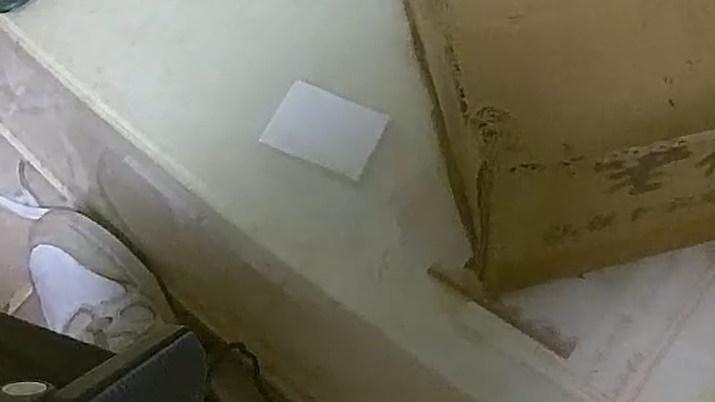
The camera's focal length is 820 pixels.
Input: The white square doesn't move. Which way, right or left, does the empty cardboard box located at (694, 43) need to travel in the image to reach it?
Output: left
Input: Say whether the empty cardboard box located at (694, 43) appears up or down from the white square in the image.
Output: up
